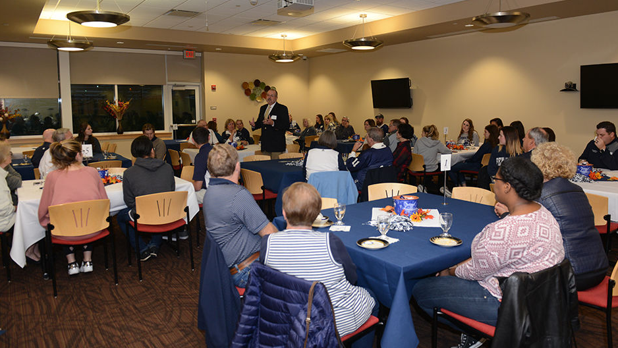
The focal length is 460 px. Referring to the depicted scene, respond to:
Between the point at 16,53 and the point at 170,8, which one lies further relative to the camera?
the point at 16,53

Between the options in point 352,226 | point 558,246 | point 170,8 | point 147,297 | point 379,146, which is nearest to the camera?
point 558,246

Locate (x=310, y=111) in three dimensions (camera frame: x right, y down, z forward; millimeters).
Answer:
(54, -1967, 14503)

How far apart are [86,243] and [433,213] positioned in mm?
2932

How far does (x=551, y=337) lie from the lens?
2136mm

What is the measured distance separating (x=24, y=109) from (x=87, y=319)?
30.4 ft

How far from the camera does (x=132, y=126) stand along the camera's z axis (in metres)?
12.4

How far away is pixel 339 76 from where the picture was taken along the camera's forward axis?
13.2 metres

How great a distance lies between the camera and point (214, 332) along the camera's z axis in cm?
262

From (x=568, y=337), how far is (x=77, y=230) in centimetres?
370

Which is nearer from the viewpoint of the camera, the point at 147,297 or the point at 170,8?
the point at 147,297

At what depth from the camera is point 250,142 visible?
11050mm

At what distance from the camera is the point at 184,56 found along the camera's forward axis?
1250cm

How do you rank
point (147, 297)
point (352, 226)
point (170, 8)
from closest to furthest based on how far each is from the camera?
point (352, 226), point (147, 297), point (170, 8)

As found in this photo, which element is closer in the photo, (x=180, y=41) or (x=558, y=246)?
(x=558, y=246)

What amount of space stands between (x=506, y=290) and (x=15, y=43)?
11799 mm

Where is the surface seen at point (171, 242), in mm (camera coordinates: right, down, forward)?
(-1603, 803, 5387)

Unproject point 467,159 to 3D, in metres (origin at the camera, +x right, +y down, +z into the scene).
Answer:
(2.81, -0.26, 8.10)

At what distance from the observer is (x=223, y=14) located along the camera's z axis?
877cm

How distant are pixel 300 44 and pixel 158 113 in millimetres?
4363

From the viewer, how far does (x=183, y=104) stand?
13057 millimetres

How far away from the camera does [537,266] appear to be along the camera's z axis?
220 cm

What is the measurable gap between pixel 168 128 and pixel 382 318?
37.3 ft
